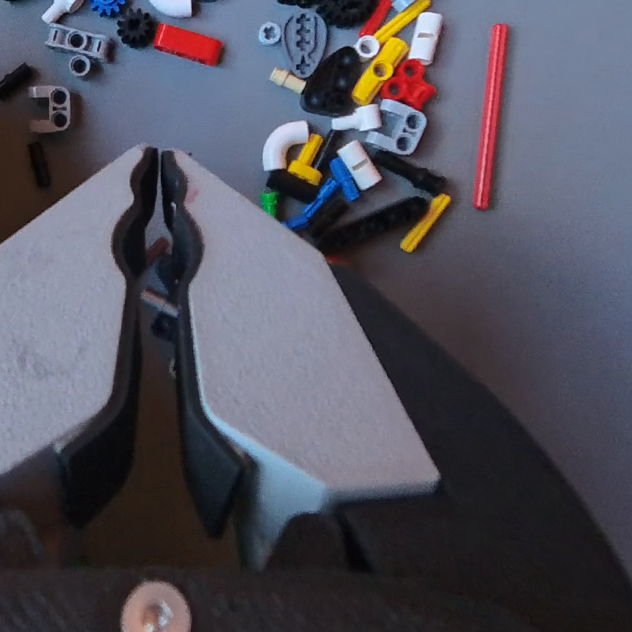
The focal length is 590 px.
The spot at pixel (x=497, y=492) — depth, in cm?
7.5cm
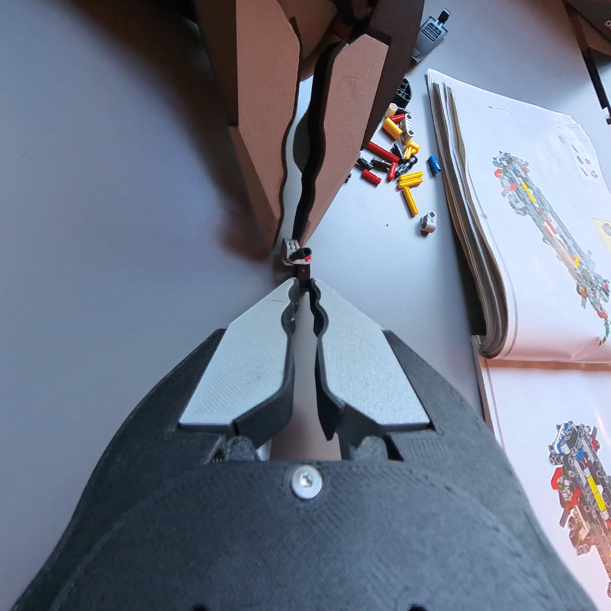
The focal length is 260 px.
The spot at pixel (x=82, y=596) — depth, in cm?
3.7cm
